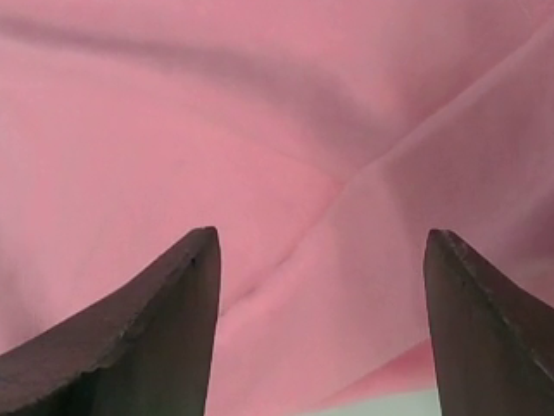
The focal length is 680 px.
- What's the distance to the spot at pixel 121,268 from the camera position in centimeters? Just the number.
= 32.5
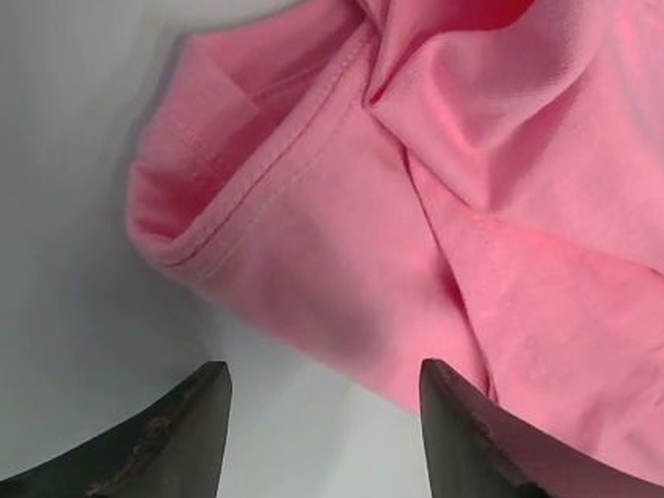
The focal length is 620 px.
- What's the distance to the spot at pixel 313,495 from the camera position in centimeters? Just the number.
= 17.3
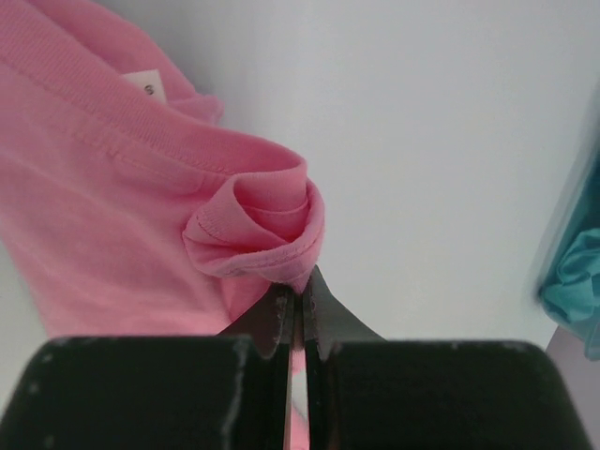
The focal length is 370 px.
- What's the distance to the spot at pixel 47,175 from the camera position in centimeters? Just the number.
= 13.5
